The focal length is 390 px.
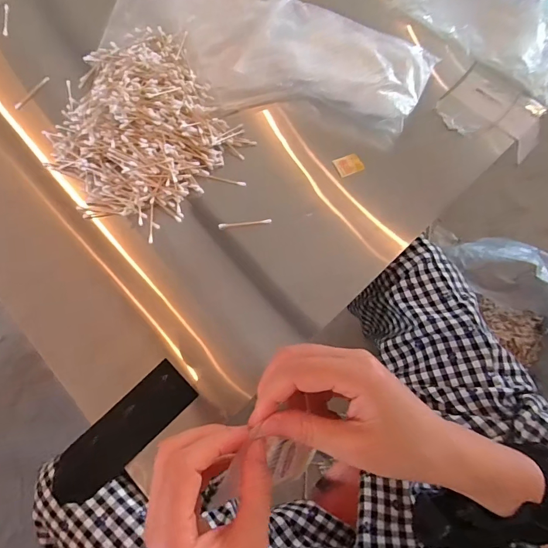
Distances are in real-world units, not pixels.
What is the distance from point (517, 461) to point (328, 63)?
1.821ft

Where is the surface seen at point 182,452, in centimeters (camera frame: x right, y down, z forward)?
(-5.6, 10.8, 23.5)

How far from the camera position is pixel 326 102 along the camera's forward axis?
24.15 inches

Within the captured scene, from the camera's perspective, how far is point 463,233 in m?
1.31

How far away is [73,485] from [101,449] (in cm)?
4.4

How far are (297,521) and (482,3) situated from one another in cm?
83.7

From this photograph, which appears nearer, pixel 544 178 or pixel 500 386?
pixel 500 386

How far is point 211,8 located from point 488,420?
767mm

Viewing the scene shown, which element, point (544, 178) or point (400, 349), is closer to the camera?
point (400, 349)

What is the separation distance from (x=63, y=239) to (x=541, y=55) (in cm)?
85.6

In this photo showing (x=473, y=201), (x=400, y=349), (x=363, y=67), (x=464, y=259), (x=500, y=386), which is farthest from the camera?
(x=473, y=201)

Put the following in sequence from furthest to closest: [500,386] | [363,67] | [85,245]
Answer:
[85,245] → [363,67] → [500,386]

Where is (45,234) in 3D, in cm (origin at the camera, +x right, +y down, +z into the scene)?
(-40.1, -7.0, 65.5)

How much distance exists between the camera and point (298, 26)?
0.64 m

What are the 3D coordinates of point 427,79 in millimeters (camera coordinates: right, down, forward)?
(231, -299, 623)

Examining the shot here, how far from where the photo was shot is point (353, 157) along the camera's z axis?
1.946 feet

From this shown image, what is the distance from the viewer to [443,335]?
49.7cm

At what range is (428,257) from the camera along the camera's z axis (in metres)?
0.55

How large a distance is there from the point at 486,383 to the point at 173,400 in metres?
0.35

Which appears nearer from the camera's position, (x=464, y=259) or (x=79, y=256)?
(x=79, y=256)

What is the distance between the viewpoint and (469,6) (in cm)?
69.4

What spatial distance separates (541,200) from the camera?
42.44 inches

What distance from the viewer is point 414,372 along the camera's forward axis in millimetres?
501
